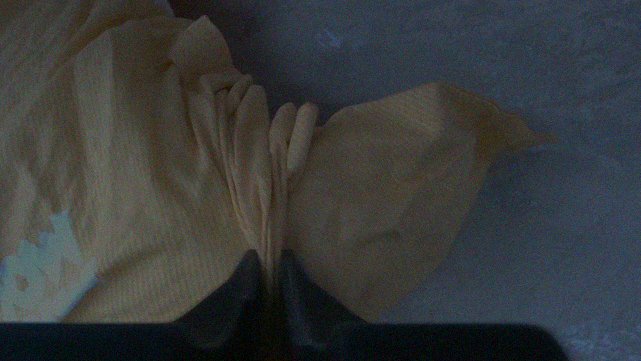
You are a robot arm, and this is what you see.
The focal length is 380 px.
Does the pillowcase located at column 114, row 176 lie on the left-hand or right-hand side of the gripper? left
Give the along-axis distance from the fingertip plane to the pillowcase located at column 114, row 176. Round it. 0.03 m
